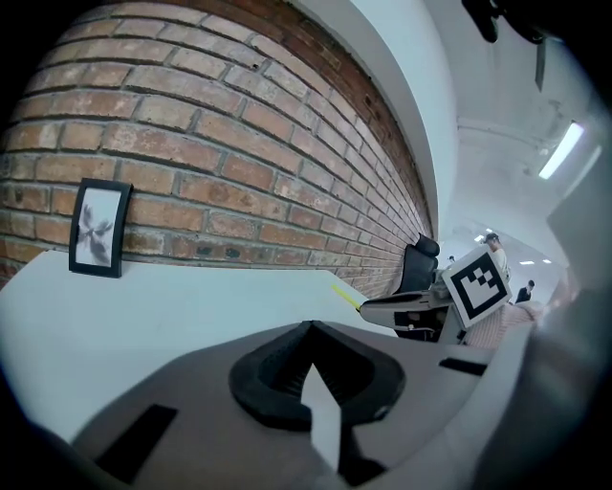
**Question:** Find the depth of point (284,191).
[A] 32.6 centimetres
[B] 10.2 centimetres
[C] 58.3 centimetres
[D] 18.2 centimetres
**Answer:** [A]

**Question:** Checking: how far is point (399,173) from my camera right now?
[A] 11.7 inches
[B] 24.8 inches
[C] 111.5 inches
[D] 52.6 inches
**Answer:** [B]

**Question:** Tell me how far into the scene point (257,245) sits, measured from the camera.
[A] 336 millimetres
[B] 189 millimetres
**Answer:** [A]

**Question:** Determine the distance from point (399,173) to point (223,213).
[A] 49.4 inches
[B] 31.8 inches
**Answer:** [B]

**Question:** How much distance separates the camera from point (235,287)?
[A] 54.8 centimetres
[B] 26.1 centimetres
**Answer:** [B]

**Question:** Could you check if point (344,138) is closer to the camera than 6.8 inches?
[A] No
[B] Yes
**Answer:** [A]

